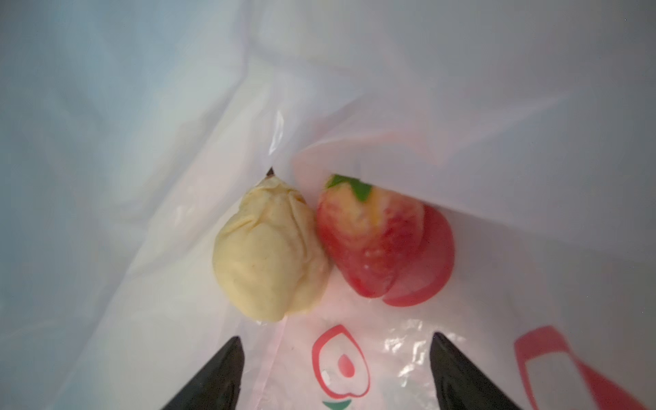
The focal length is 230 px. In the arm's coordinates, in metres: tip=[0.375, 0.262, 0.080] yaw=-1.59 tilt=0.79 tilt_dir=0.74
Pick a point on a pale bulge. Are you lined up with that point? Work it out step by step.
Pale bulge: at (270, 259)
Going straight down, the gripper lands at: (389, 303)
Error right in the image: about -0.042 m
Error up in the image: about 0.029 m
Image right, in the arm's axes = (cos(yaw), sin(yaw)) = (cos(-1.59), sin(-1.59)) = (-0.019, -1.000)
Image up, in the arm's axes = (-sin(yaw), cos(yaw)) = (1.000, -0.019)
Move = error right * image right + error up * image up = -0.042 * (-0.019, -1.000) + 0.029 * (1.000, -0.019) = (0.030, 0.041) m
Goal = tip + move = (0.375, 0.262) + (0.030, 0.041) = (0.405, 0.303) m
Distance to move = sqrt(0.030^2 + 0.041^2) = 0.051 m
Lined up (within 0.02 m)? 0.051 >= 0.02, so no
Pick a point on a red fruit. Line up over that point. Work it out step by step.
Red fruit: at (370, 225)
Going straight down, the gripper lands at: (389, 303)
Error right in the image: about 0.008 m (as if seen from straight overhead; perspective puts the point's pixel left of the landing spot)
Error up in the image: about 0.046 m
Image right, in the arm's axes = (cos(yaw), sin(yaw)) = (cos(-1.59), sin(-1.59)) = (-0.019, -1.000)
Image up, in the arm's axes = (-sin(yaw), cos(yaw)) = (1.000, -0.019)
Move = error right * image right + error up * image up = 0.008 * (-0.019, -1.000) + 0.046 * (1.000, -0.019) = (0.046, -0.009) m
Goal = tip + move = (0.375, 0.262) + (0.046, -0.009) = (0.421, 0.253) m
Distance to move = sqrt(0.046^2 + (-0.009)^2) = 0.047 m
Lined up before moving (within 0.02 m)? 0.047 >= 0.02, so no
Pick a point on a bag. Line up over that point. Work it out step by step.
Bag: at (477, 106)
Going straight down, the gripper lands at: (389, 303)
Error right in the image: about 0.053 m
Error up in the image: about 0.108 m
Image right, in the arm's axes = (cos(yaw), sin(yaw)) = (cos(-1.59), sin(-1.59)) = (-0.019, -1.000)
Image up, in the arm's axes = (-sin(yaw), cos(yaw)) = (1.000, -0.019)
Move = error right * image right + error up * image up = 0.053 * (-0.019, -1.000) + 0.108 * (1.000, -0.019) = (0.107, -0.055) m
Goal = tip + move = (0.375, 0.262) + (0.107, -0.055) = (0.482, 0.207) m
Distance to move = sqrt(0.107^2 + (-0.055)^2) = 0.120 m
Lined up before moving (within 0.02 m)? 0.120 >= 0.02, so no
